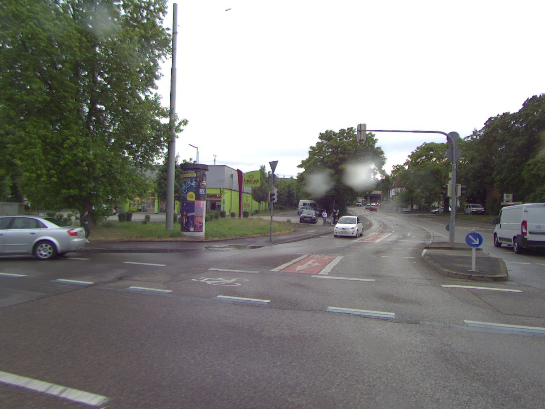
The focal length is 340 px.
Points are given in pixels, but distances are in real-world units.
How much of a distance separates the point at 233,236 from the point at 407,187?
55997mm

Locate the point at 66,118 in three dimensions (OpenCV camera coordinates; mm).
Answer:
(-9456, -3811, 14974)

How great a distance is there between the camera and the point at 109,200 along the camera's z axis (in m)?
20.9

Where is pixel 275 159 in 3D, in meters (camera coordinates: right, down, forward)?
(0.15, -2.59, 20.15)

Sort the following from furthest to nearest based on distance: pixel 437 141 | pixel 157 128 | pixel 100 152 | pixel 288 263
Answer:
pixel 437 141
pixel 157 128
pixel 100 152
pixel 288 263

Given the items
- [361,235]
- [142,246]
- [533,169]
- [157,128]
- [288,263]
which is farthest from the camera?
[533,169]

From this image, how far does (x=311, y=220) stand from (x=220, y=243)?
1846 cm

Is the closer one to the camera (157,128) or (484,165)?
(157,128)

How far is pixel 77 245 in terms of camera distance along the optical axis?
11.0 metres

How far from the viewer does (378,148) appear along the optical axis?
51784 millimetres

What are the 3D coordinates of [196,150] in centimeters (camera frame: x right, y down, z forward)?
(-927, -638, 4052)

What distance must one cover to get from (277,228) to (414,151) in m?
48.8

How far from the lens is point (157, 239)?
644 inches

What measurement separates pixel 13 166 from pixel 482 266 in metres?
19.1

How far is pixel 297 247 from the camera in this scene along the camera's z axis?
1542 centimetres

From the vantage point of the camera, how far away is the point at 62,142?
1714cm

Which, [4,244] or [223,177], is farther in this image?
[223,177]

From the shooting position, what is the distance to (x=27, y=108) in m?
16.2

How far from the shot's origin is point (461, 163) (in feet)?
171

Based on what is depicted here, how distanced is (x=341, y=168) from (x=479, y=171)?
1835 cm

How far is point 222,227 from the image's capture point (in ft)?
68.4

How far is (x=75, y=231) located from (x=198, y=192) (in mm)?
8192
